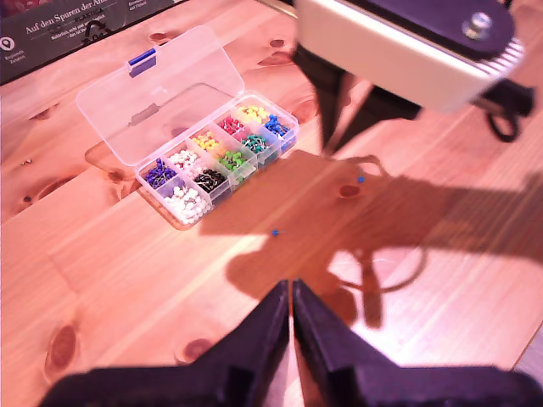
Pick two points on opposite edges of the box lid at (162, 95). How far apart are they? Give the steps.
True span: about 13.2 cm
Edge pixels: (99, 134), (227, 56)
Span in the image = sqrt((227 - 99)^2 + (134 - 56)^2) = 150 px
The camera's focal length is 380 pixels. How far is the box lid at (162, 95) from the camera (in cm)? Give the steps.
Depth = focal length * true span / span in the image = 380 * 13.2 / 150 = 33.4 cm
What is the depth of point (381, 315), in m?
0.247
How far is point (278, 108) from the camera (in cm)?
33.3
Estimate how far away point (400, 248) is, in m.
0.272
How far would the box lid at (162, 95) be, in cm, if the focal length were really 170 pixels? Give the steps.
Depth = focal length * true span / span in the image = 170 * 13.2 / 150 = 15.0 cm
